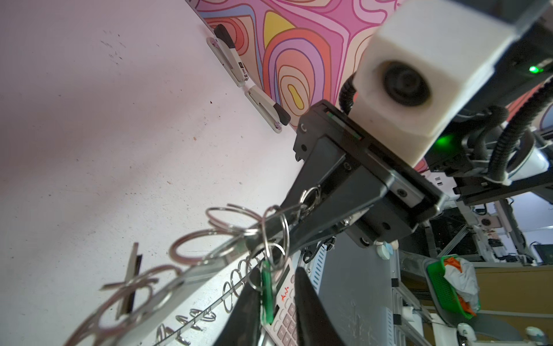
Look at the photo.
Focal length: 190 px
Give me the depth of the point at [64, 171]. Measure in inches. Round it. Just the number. 11
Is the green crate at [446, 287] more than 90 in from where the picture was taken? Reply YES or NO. NO
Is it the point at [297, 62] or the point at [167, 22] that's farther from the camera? point at [297, 62]
